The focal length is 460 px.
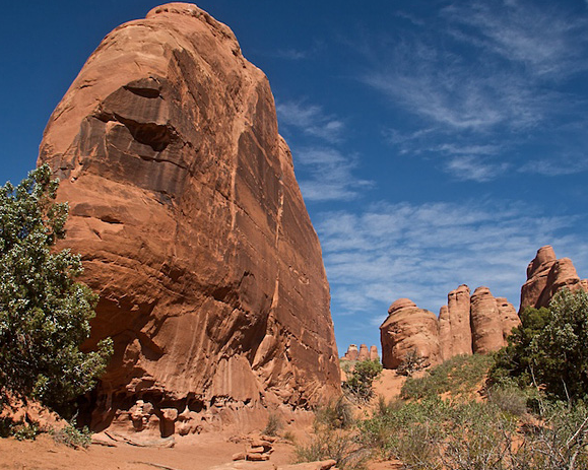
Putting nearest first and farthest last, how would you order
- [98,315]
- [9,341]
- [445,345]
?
1. [9,341]
2. [98,315]
3. [445,345]

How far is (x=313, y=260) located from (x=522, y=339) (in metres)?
12.1

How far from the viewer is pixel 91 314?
8.55m

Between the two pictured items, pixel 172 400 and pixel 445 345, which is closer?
pixel 172 400

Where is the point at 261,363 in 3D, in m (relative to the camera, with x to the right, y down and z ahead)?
(-1.15, 4.55, 16.29)

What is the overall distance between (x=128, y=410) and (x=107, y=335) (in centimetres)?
189

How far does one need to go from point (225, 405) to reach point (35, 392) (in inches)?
237

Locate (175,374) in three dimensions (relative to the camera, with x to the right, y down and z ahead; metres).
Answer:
(-2.86, 3.34, 11.04)

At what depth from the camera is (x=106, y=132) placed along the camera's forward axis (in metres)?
10.5

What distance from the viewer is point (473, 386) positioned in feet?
84.0

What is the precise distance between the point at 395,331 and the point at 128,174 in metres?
34.5

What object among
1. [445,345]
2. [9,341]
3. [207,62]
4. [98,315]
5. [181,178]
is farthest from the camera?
[445,345]

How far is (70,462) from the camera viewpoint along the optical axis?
282 inches

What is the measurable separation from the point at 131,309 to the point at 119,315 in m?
0.27

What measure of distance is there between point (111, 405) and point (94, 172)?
5.14 m

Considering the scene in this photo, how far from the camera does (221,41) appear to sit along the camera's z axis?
17.6 m

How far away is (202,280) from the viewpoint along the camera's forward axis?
478 inches

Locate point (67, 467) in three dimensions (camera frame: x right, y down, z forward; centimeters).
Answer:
(-341, 349, 689)

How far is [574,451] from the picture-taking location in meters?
5.40

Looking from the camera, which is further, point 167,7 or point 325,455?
point 167,7

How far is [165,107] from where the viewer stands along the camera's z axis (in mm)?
11375

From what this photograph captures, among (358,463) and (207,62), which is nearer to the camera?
(358,463)

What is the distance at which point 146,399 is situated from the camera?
420 inches
